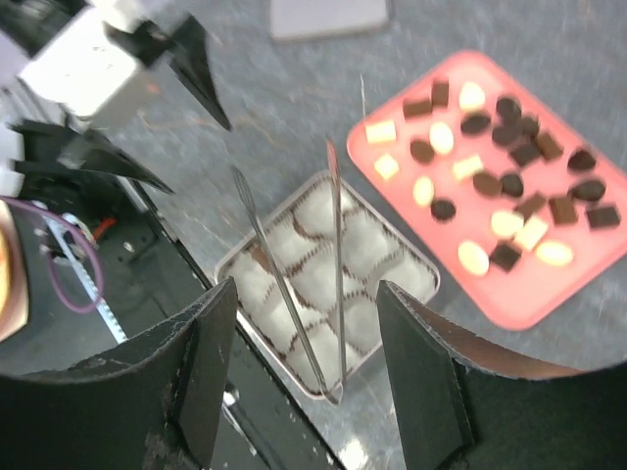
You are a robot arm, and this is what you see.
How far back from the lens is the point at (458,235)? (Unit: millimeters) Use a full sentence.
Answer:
The distance from the camera to the point at (458,235) is 445 millimeters.
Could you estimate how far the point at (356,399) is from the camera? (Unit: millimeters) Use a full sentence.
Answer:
Measured from the camera, the point at (356,399) is 418 millimeters away.
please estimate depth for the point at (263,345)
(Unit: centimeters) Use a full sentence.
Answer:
In this image, the depth of the point at (263,345) is roughly 41.1 centimeters.
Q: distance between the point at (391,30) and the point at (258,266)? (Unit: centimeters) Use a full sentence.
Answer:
Going straight from the point at (391,30) to the point at (258,266) covers 38.3 centimeters.
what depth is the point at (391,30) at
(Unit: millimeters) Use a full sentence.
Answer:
From the lens, the point at (391,30) is about 541 millimeters away.
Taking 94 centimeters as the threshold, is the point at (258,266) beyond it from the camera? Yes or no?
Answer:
no
